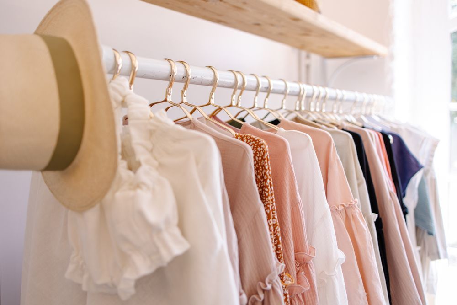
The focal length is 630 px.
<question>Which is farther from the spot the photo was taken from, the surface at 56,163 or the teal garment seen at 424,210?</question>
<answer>The teal garment seen at 424,210</answer>
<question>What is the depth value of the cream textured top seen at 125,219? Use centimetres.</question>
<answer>158.4 centimetres</answer>
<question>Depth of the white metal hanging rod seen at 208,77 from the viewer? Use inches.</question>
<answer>82.6 inches</answer>
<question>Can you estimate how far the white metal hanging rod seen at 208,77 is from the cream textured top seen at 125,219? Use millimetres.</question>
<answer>687 millimetres</answer>
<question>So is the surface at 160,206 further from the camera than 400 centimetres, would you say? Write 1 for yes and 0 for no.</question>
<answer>0</answer>
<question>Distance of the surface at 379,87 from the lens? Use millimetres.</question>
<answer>3955 millimetres</answer>
